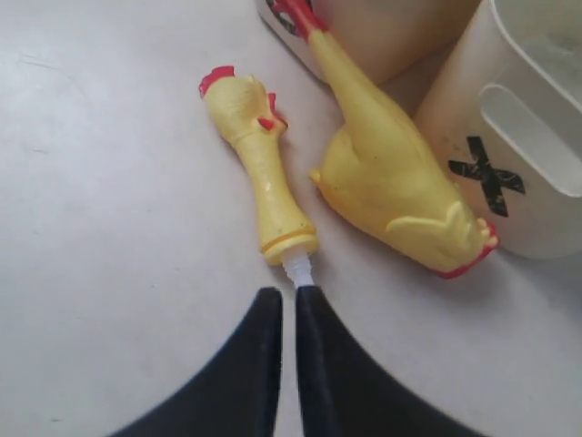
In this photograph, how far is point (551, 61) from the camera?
422mm

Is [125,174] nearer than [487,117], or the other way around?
[487,117]

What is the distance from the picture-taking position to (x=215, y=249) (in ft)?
1.02

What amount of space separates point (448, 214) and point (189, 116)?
205 millimetres

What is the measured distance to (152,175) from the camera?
326 mm

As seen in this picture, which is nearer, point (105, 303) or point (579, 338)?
point (105, 303)

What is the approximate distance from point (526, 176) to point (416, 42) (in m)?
0.13

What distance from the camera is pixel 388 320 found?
0.10m

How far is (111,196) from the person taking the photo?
0.32 metres

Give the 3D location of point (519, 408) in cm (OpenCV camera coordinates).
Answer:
(3.3, 3.0, 6.4)

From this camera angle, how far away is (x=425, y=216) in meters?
0.28

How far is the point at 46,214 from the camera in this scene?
0.30m

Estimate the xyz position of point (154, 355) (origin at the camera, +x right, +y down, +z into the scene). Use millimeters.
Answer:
(-25, 29, 83)

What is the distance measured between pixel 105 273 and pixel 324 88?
0.22 metres

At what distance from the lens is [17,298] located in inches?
11.02

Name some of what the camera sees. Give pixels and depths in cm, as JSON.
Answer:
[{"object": "tube", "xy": [298, 271], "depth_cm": 28.6}]

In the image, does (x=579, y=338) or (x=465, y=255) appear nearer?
(x=465, y=255)

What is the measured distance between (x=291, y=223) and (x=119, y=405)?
0.22 metres
